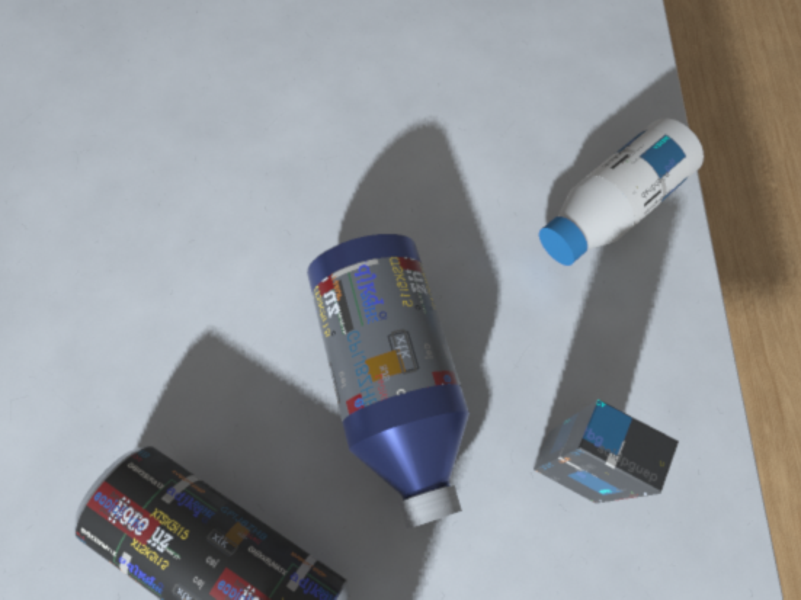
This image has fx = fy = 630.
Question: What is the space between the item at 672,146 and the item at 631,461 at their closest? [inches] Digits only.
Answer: 4

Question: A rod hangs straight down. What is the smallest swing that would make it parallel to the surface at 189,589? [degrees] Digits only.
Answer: 63

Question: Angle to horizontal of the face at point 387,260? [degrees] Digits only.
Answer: 20

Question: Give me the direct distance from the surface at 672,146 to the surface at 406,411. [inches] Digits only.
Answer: 10

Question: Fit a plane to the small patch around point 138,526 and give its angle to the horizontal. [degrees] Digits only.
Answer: 6

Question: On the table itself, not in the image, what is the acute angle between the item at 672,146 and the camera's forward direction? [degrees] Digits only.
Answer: 48

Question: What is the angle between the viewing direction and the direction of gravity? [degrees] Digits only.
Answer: 20

